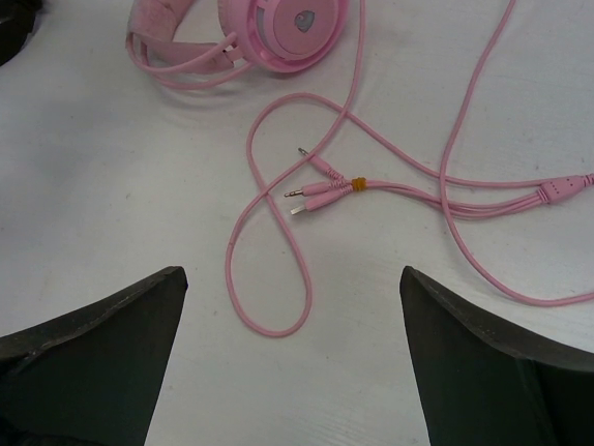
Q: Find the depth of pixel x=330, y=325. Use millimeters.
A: The depth is 295 mm.
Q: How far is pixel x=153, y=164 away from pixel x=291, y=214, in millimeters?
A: It's about 148 mm.
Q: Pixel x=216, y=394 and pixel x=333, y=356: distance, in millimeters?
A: I'd say 94 mm.
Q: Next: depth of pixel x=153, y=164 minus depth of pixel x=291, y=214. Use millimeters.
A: 53 mm farther.
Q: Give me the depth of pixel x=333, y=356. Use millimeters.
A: That's 288 mm.
